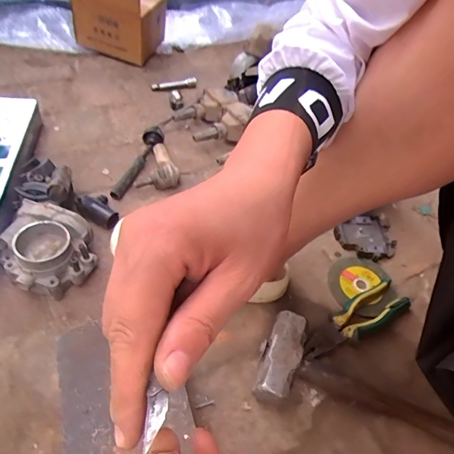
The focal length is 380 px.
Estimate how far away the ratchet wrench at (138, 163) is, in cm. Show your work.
Opposite edges: (160, 128), (110, 196)
Actual span parallel to the image plane ≈ 15.2 cm
Span in the image = √((160 - 110)² + (196 - 128)²) = 84 px
Distance from the camera = focal length × actual span / span in the image = 380 × 15.2 / 84 = 68.8 cm
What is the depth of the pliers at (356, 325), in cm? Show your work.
Opposite edges: (304, 358), (407, 297)
Actual span parallel to the image plane ≈ 16.8 cm
Span in the image = √((407 - 304)² + (358 - 297)²) = 120 px
Distance from the camera = focal length × actual span / span in the image = 380 × 16.8 / 120 = 53.2 cm
